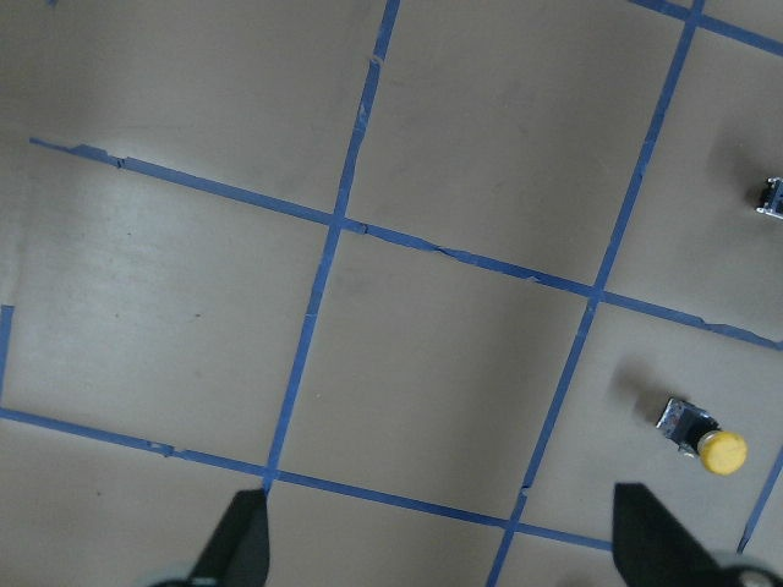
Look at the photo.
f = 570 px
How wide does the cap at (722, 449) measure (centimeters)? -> Roughly 4.0 cm
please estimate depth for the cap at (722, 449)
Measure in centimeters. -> Roughly 46.3 cm
